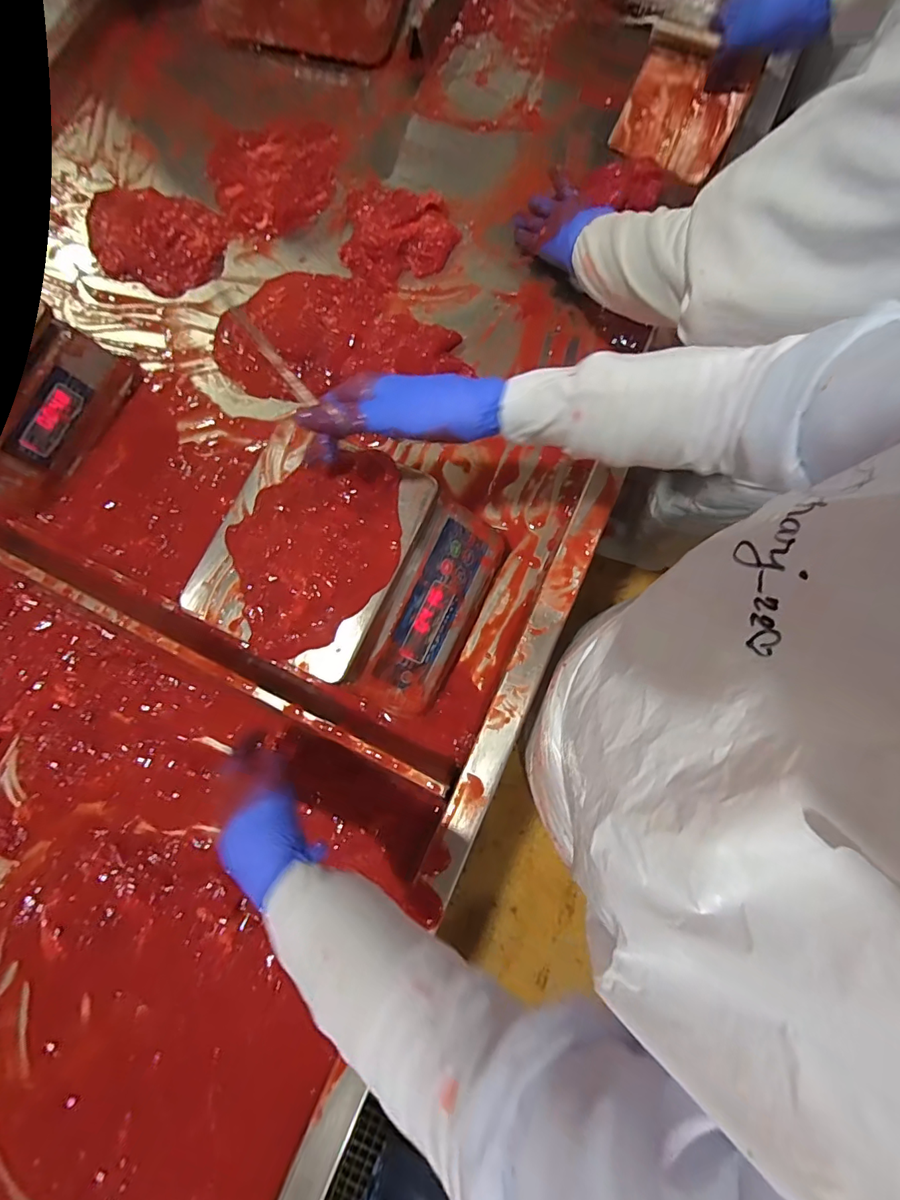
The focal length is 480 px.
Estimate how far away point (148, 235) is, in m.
0.693
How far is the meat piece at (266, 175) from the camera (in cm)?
72.3
